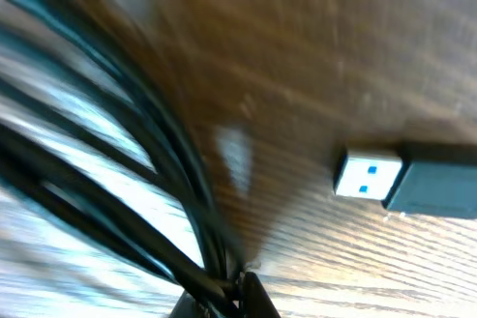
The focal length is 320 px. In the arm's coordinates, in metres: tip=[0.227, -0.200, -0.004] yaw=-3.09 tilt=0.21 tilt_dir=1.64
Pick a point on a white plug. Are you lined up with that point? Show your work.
White plug: pixel (371, 168)
Where the gripper would land: (228, 285)
Offset right in the image ≈ 0.032 m
Offset up in the image ≈ 0.042 m
Image right, in the arm's axes = (cos(yaw), sin(yaw)) = (cos(-3.09), sin(-3.09)) = (-0.999, -0.052)
Image up, in the arm's axes = (-sin(yaw), cos(yaw)) = (0.052, -0.999)
Move = offset right * image right + offset up * image up = 0.032 * (-0.999, -0.052) + 0.042 * (0.052, -0.999) = (-0.030, -0.044) m
Goal = tip + move = (0.227, -0.200) + (-0.030, -0.044) = (0.197, -0.244) m
Distance to move = sqrt((-0.030)^2 + (-0.044)^2) = 0.053 m
Lined up (within 0.02 m)? 0.053 >= 0.02, so no
